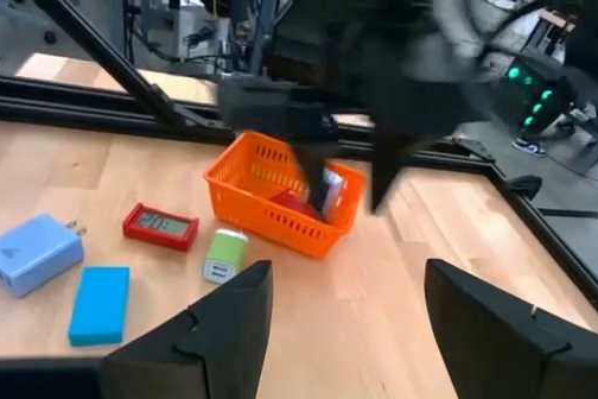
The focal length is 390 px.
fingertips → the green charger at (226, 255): 0.261 m
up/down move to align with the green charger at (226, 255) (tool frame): 0.107 m down
